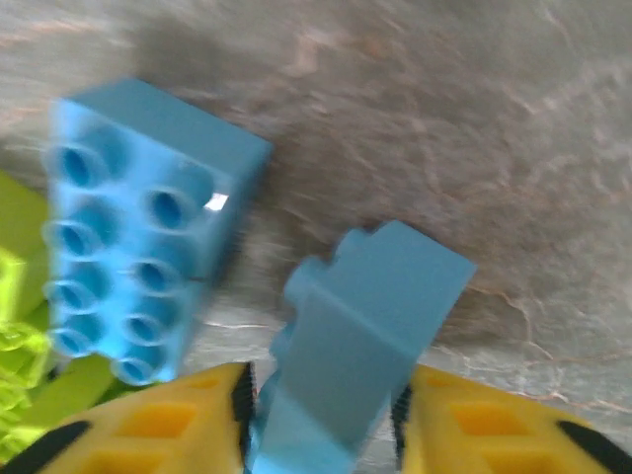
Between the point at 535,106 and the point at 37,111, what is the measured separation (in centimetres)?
10.3

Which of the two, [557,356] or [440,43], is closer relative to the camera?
[440,43]

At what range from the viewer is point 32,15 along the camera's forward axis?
0.245ft

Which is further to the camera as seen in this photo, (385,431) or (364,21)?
(385,431)

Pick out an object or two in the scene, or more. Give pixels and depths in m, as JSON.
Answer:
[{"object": "light blue brick", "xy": [376, 306], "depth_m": 0.063}]

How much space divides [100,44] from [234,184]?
0.139 ft

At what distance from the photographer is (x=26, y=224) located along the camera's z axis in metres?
0.09

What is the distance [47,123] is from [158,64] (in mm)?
34

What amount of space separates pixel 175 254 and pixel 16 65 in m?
0.06

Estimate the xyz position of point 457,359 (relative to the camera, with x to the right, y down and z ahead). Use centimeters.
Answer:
(3.6, 3.3, 10.0)

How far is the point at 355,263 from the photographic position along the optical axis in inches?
2.72

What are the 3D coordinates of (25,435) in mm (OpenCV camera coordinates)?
(-78, 54, 102)

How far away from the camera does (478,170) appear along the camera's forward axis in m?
0.07

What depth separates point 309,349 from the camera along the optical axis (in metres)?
0.07

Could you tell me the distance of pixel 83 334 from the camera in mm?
88

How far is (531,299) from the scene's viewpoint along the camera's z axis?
0.09 meters

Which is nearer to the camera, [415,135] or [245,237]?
[415,135]

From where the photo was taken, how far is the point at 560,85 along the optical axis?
6.3cm
